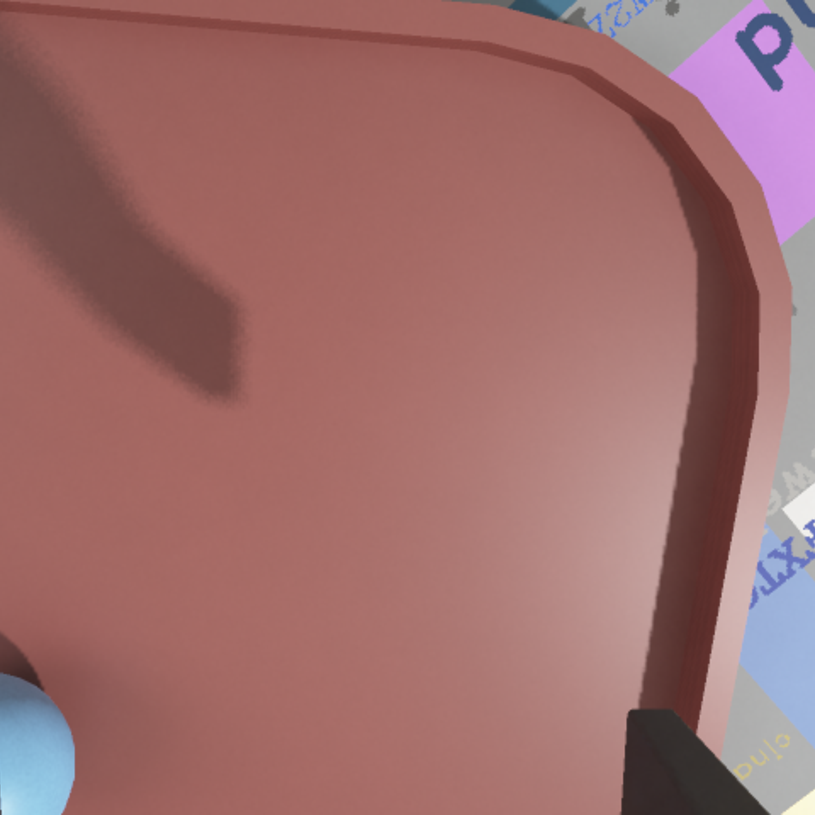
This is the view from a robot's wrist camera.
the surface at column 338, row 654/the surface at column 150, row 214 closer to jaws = the surface at column 338, row 654
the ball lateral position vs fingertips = left 0.051 m
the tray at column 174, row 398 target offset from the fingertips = left 0.026 m, up 0.035 m, forward 0.071 m
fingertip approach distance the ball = 0.048 m
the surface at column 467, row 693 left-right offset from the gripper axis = right 0.032 m
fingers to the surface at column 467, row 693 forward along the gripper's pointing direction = 0.075 m
